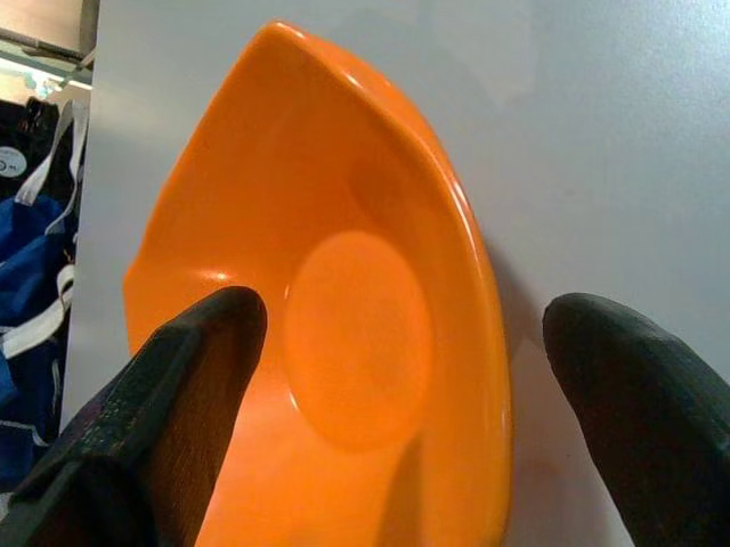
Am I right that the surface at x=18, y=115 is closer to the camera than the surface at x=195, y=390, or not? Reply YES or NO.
NO
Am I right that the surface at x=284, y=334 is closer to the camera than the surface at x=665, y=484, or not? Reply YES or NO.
NO
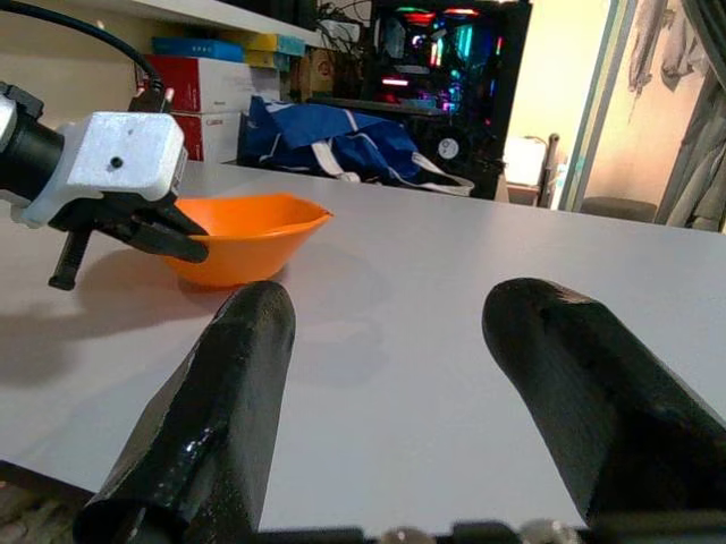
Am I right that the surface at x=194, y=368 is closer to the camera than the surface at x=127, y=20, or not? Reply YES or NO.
YES
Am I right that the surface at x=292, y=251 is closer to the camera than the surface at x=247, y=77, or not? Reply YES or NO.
YES
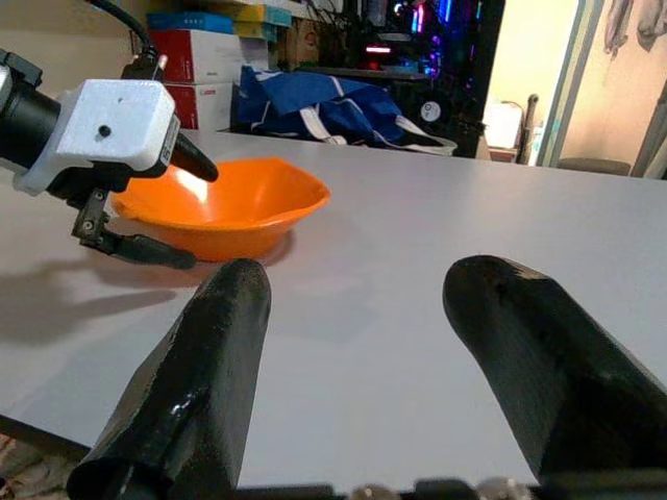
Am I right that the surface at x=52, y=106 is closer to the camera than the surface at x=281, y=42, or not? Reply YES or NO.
YES
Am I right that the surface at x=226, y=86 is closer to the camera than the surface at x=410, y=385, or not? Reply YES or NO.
NO
